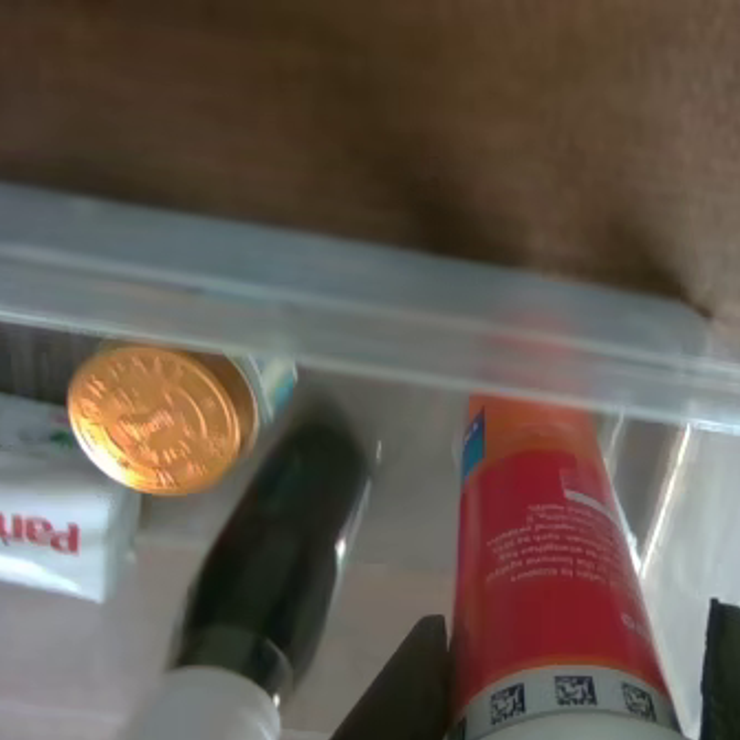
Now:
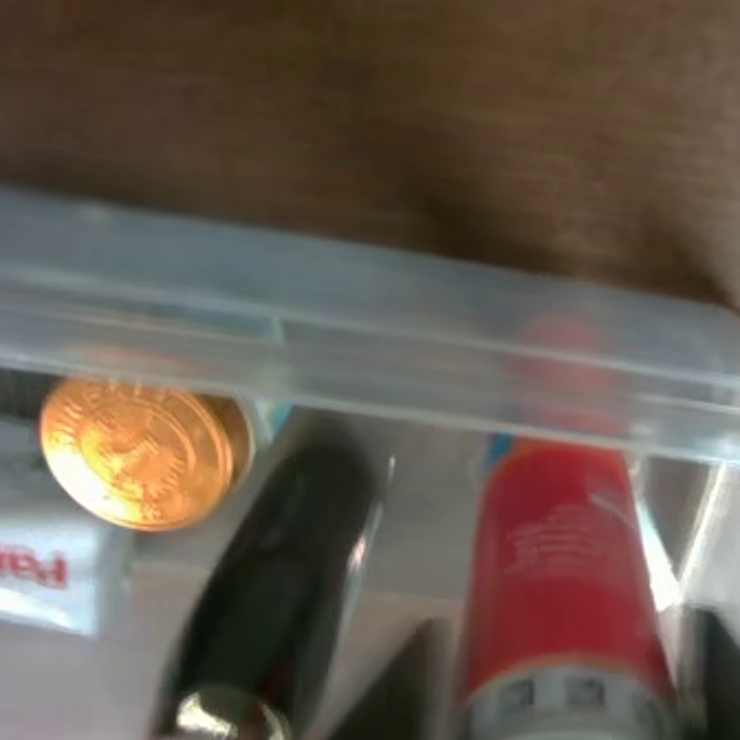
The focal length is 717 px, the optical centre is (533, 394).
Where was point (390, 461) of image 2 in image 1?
[378, 445]
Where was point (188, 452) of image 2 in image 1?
[200, 422]
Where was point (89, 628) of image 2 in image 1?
[99, 595]
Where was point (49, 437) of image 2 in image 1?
[75, 409]
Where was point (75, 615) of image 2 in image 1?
[87, 582]
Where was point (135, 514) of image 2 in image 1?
[151, 479]
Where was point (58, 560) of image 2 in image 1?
[71, 529]
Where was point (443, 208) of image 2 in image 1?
[430, 210]
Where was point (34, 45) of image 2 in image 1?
[61, 58]
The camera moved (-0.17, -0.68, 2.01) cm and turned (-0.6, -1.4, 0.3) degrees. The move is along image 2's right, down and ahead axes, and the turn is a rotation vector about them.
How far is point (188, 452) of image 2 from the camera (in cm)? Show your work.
Match in image 1: (200, 422)
Lens distortion: small
Corrected for the turn = (200, 422) rotated by (0.6, 1.4, -0.3) degrees = (221, 416)
Parallax in y = 416 - 452 = -36 px
Pixels from centre = 416 - 394 = 22 px
Depth = (focal length * move down - pixels from centre * move ahead) / parallax = (717 * (-0.68) - 22 * 2.01) / (-36) = (-487.56 - 44.22) / (-36) = -531.78 / (-36) = 14.8 cm
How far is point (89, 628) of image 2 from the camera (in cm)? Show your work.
Match in image 1: (99, 595)
Lens distortion: small
Corrected for the turn = (99, 595) rotated by (0.6, 1.4, -0.3) degrees = (125, 586)
Parallax in y = 586 - 628 = -42 px
Pixels from centre = 586 - 394 = 192 px
Depth = (focal length * move down - pixels from centre * move ahead) / parallax = (717 * (-0.68) - 192 * 2.01) / (-42) = (-487.56 - 385.92) / (-42) = -873.48 / (-42) = 20.8 cm
